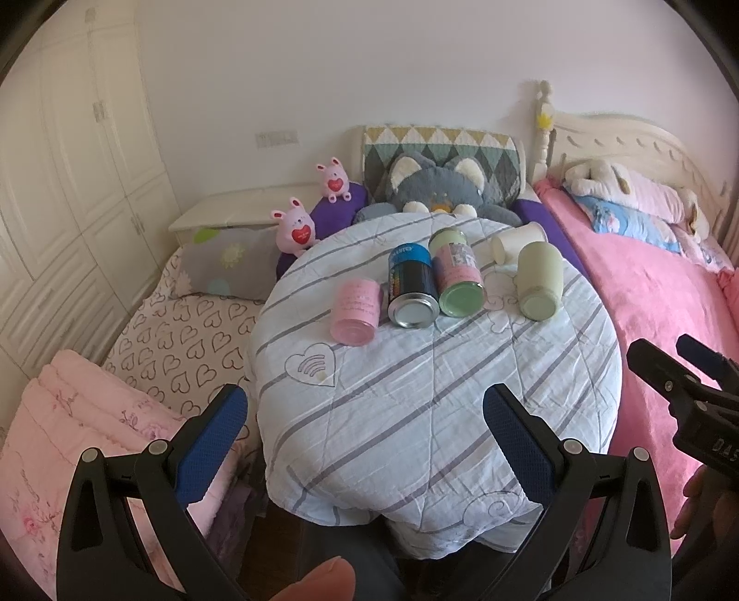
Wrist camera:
Tap the white paper cup at (506, 245) on its left side, camera view. Does the white paper cup at (506, 245) end up farther or closer, relative to the pink cup at (355, 314)? Farther.
Shifting my gaze from the white paper cup at (506, 245) to the pink cup at (355, 314) in this shot, do my eyes move right or left? Left.
